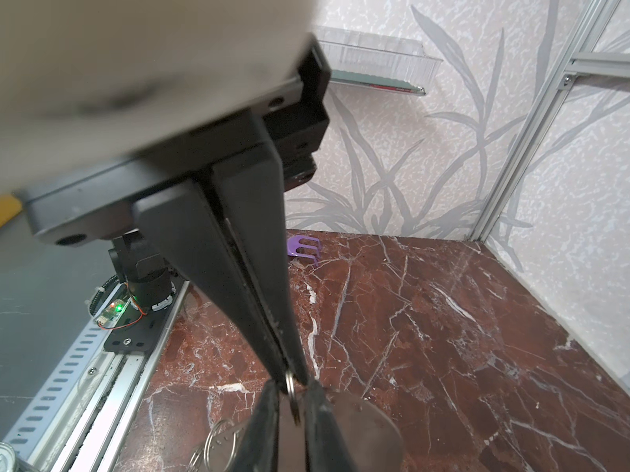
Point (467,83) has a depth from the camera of 61.4 cm.
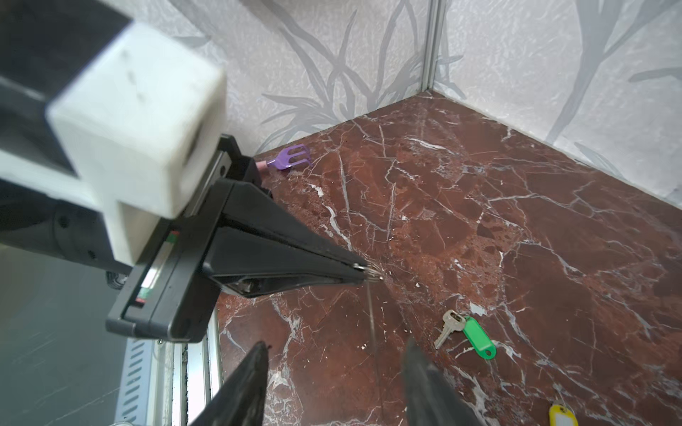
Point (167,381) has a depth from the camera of 31.7 cm.
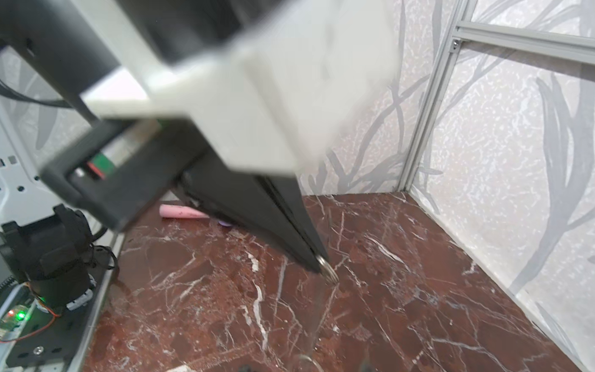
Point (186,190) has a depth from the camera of 10.4 cm.
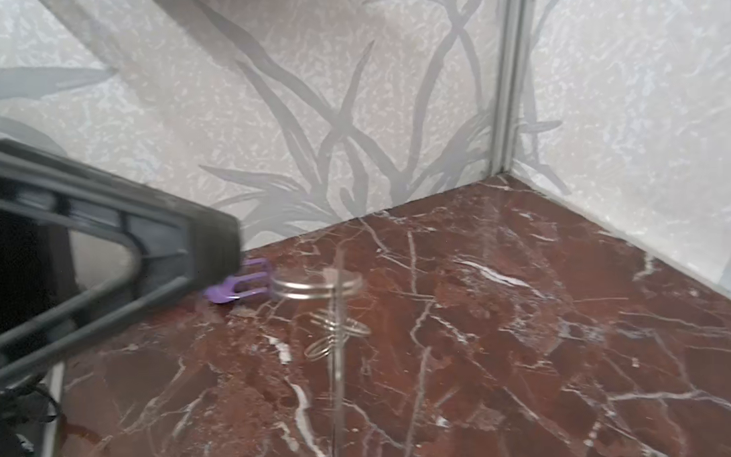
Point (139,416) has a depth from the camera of 42.2 cm.
